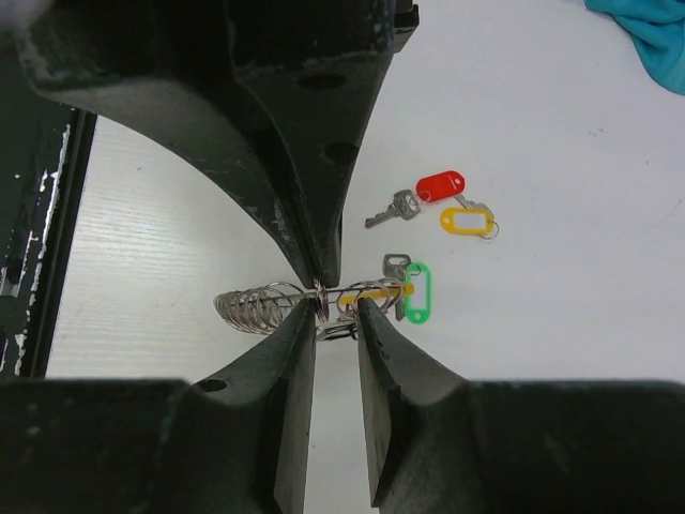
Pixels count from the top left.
How far does the camera sit from the spot at [665, 291]? Answer: Somewhere near 0.401 meters.
Report the depth value at the spot at [81, 194]. Answer: Around 0.283 meters.
the camera and the spot at [351, 109] more than 0.13 meters apart? (yes/no) Answer: No
Do you think the spot at [111, 315] or the spot at [535, 396] is closer to the camera? Answer: The spot at [535, 396], it seems.
Judge whether the spot at [306, 23] lies more than 0.03 meters away from the camera. (yes/no) Answer: Yes
From this vantage point, how far off is the spot at [260, 265]? Answer: It's roughly 0.304 meters from the lens.
Find the real distance, not the image one, between the spot at [111, 315] and the spot at [535, 396]. Answer: I get 0.292 meters.
Distance of the spot at [81, 194] relative to the spot at [260, 265]? Answer: About 0.130 meters.
